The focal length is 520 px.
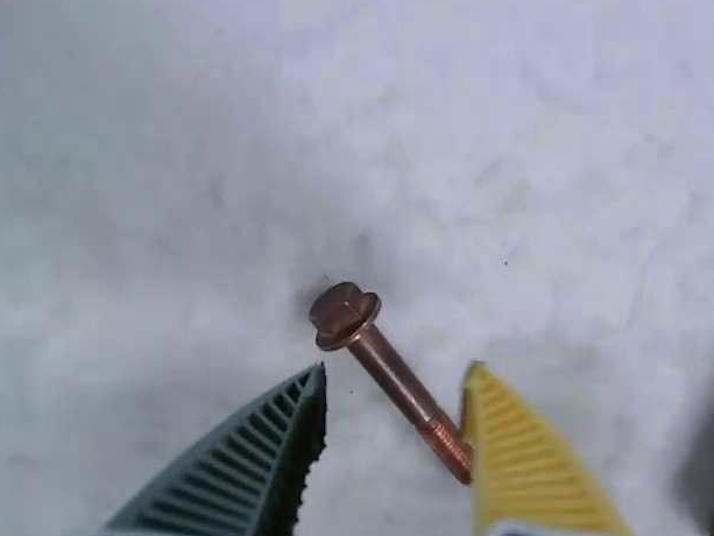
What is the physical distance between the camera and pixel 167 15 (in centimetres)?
13.5

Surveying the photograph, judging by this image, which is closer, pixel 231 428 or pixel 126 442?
pixel 231 428

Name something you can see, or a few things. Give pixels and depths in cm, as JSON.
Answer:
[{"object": "copper bolt", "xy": [388, 375], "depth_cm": 15.3}]

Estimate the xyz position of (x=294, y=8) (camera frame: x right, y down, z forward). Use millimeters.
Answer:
(-16, -68, 138)

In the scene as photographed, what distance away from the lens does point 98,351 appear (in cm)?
15.2

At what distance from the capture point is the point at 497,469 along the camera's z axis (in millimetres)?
97

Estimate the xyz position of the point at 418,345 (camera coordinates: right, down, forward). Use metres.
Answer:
(0.019, 0.024, 0.161)

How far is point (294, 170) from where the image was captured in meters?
0.146

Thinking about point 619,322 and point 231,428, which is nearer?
point 231,428

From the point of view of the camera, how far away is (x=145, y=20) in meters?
0.135

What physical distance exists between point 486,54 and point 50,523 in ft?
0.623

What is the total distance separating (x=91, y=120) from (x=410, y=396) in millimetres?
116

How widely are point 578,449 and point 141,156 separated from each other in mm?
163

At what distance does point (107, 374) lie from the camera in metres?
0.154

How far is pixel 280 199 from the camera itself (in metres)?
0.148

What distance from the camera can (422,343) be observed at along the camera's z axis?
161 mm

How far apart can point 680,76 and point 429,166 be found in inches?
3.06

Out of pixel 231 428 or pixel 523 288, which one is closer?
pixel 231 428
